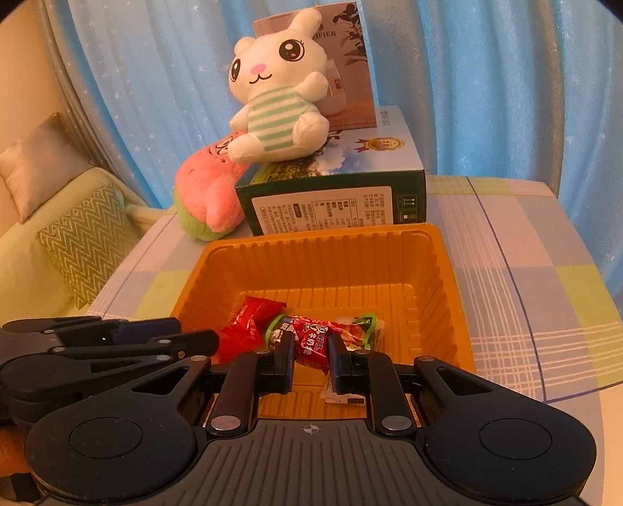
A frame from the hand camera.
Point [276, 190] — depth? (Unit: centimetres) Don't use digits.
Thirty centimetres

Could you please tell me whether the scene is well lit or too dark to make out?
It is well lit.

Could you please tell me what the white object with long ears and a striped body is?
It is a plush toy that looks like a rabbit.

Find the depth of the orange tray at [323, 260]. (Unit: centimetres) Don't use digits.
Thirty-two centimetres

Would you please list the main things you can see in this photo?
There is a black gripper, an orange tray holding small wrapped items, plush toys, boxes, a checked tablecloth, blue curtains, and a sofa with cushions.

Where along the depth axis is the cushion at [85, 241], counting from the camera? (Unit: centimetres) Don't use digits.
Eighty-seven centimetres

